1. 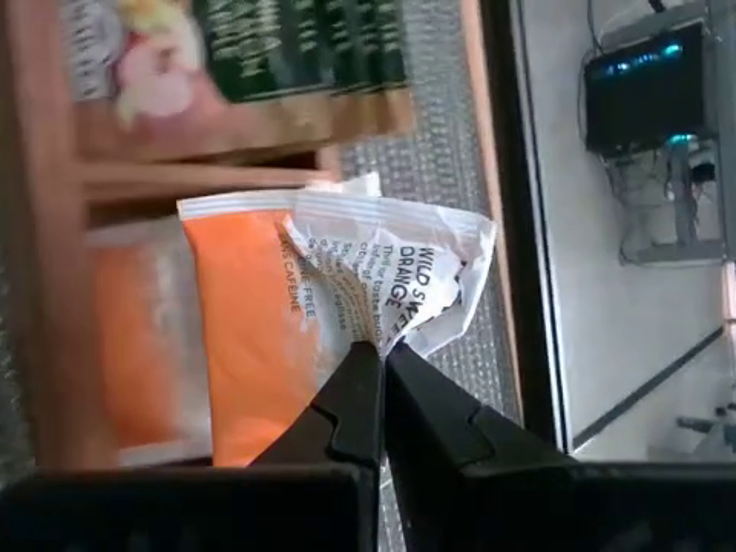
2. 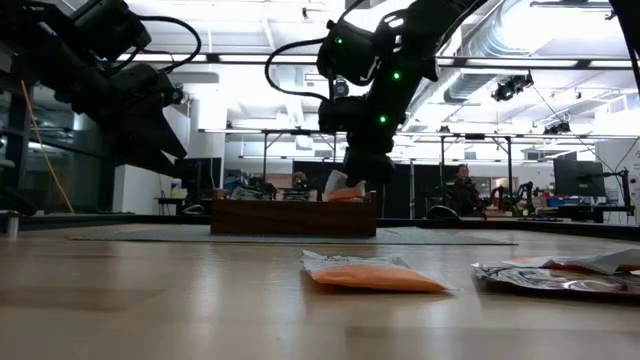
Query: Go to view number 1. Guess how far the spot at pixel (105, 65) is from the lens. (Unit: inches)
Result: 4.5
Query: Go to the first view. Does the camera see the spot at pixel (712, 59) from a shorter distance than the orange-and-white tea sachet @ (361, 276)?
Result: No.
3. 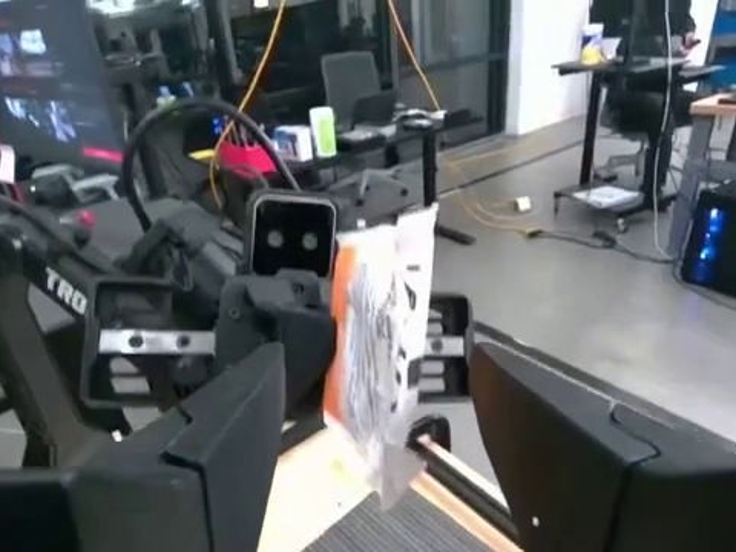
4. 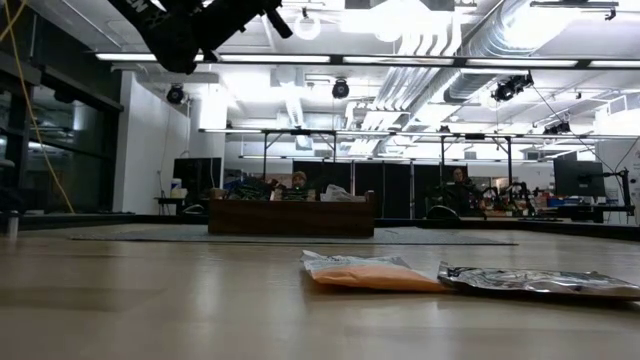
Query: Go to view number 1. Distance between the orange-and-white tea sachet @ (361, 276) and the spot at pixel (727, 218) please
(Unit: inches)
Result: 100.5
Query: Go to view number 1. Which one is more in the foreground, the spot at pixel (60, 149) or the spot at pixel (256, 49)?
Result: spot at pixel (60, 149)
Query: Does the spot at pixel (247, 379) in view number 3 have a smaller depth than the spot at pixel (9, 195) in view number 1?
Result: Yes.
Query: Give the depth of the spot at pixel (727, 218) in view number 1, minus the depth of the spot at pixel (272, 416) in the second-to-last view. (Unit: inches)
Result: 81.4
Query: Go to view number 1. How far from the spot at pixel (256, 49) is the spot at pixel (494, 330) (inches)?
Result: 8.2
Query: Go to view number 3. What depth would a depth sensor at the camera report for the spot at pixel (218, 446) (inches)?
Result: 2.4
